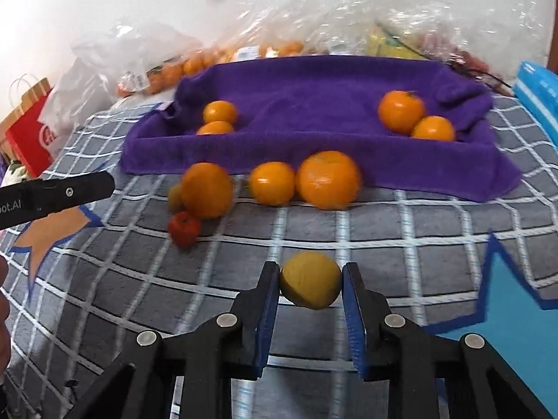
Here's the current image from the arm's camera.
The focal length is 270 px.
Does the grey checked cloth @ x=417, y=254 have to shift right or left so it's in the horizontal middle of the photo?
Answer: left
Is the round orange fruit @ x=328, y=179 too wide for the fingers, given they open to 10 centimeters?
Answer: nope
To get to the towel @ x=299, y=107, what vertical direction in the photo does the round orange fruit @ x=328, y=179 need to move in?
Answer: up
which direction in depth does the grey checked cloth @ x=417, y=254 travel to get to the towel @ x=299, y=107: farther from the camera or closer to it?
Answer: farther
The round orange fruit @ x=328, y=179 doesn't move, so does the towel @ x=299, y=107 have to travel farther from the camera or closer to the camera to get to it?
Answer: closer
